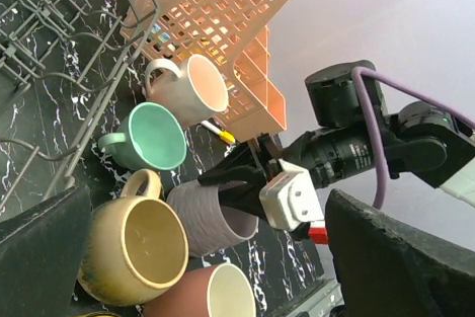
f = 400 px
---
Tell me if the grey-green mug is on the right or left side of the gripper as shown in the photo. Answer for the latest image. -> left
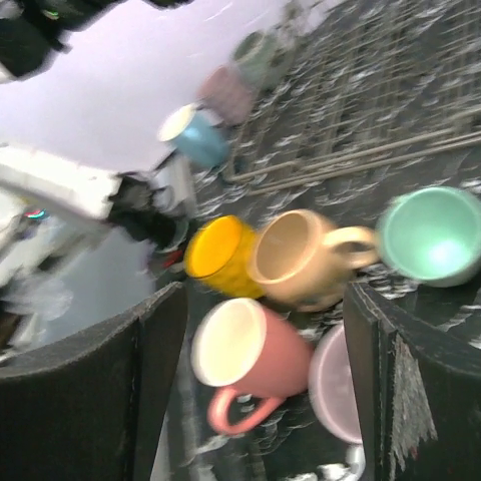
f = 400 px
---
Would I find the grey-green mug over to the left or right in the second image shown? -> right
